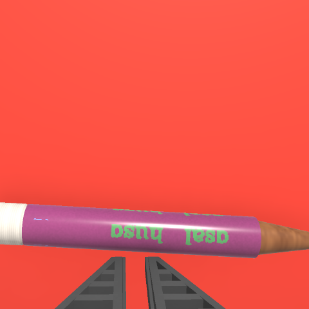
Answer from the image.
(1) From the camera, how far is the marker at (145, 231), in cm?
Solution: Roughly 13.2 centimetres.
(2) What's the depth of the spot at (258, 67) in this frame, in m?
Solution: 0.135 metres or so.
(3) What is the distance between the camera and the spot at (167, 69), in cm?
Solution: I'd estimate 13.2 centimetres.
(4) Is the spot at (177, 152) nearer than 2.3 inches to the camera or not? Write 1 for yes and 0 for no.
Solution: 0
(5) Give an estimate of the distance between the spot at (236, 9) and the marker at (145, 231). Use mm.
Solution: I'd say 80 millimetres.
